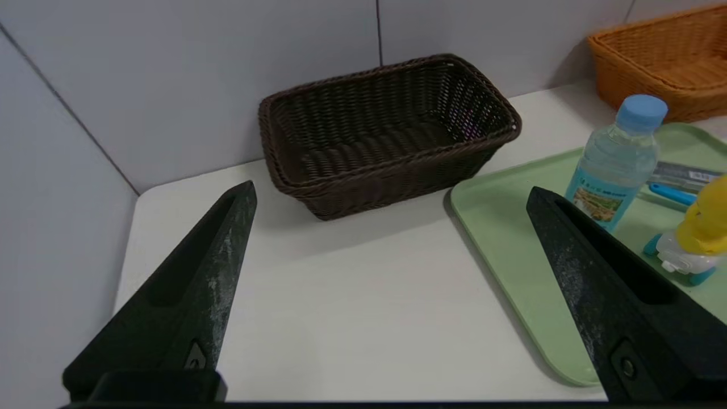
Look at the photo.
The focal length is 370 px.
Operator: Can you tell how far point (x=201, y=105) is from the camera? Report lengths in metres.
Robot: 0.502 m from the camera.
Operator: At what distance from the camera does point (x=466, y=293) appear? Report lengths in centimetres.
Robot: I'd say 39.3 cm.
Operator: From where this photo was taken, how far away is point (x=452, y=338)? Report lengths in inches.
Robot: It's roughly 14.3 in from the lens.
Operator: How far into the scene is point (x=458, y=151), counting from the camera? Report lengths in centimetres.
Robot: It's roughly 40.1 cm from the lens.
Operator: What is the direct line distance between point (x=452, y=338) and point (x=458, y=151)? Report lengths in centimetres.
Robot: Close to 19.5 cm.
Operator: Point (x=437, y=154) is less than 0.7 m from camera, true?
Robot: Yes.
